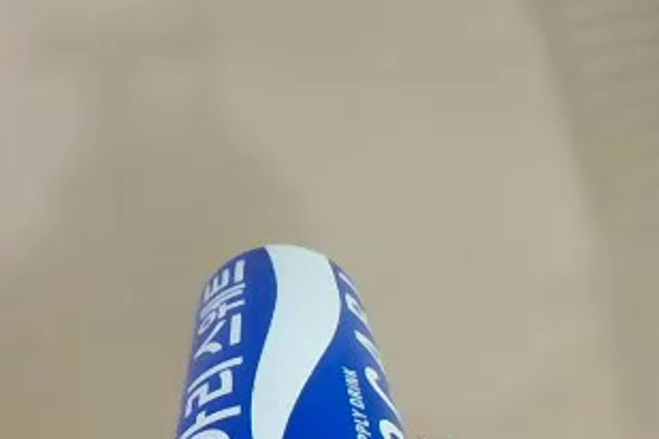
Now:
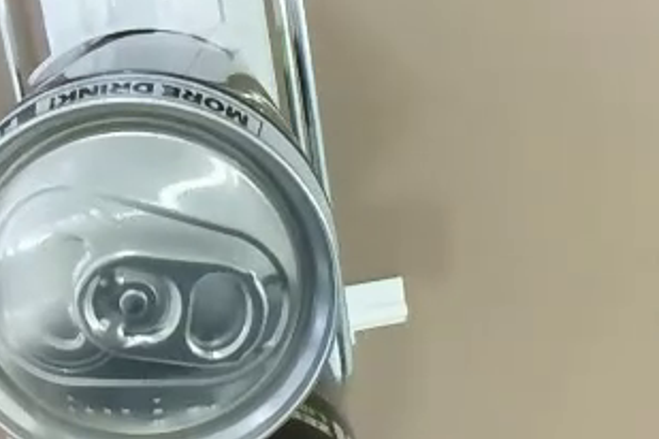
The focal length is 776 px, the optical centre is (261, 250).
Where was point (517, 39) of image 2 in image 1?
[3, 319]
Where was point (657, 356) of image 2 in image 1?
out of view
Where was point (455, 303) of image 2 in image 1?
out of view
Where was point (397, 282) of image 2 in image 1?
out of view
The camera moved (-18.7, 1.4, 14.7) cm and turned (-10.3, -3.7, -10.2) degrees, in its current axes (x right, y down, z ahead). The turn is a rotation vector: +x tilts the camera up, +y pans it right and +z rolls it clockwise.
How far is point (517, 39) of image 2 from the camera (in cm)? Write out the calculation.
In image 1: (3, 319)
Lens distortion: too large to triangulate
Depth: about 23.7 cm
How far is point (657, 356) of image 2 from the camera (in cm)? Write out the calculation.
In image 1: out of view, so can't triangulate
Depth: about 28.6 cm
